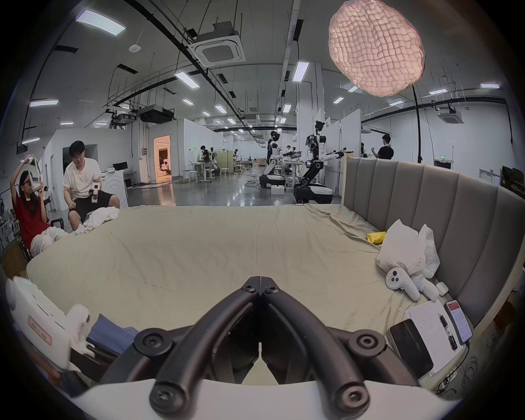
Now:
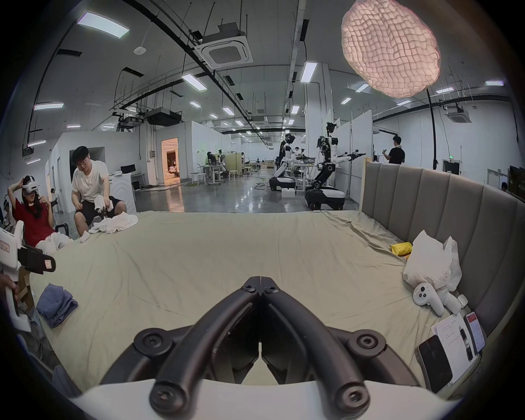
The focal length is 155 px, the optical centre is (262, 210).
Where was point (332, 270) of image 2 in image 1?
[305, 254]
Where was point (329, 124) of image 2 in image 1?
[317, 122]
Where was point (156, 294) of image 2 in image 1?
[144, 272]
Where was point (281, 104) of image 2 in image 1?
[273, 103]
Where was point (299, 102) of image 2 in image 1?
[291, 101]
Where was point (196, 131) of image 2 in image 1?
[188, 129]
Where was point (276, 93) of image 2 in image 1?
[268, 92]
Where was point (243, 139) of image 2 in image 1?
[235, 137]
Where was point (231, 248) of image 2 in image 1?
[213, 235]
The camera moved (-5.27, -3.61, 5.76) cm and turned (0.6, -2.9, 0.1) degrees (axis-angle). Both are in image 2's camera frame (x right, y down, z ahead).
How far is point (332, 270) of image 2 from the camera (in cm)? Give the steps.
Match in image 1: (305, 254)
Lens distortion: too large to triangulate
Depth by eye ≈ 44.6 cm
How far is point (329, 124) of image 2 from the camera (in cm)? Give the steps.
Match in image 1: (317, 122)
Lens distortion: too large to triangulate
Depth by eye ≈ 220.1 cm
